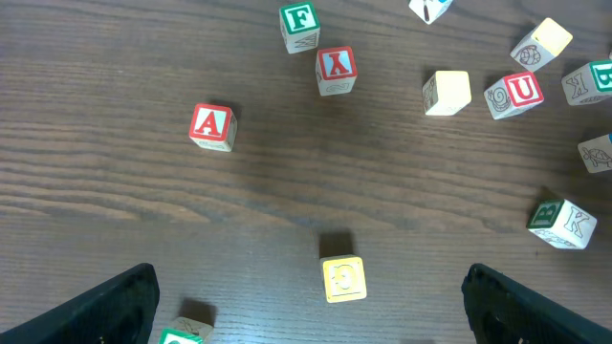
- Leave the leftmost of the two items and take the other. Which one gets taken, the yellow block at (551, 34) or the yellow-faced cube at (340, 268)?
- the yellow block
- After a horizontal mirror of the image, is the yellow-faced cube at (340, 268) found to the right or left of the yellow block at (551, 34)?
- right
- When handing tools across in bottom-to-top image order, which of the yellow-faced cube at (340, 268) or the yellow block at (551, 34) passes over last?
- the yellow block
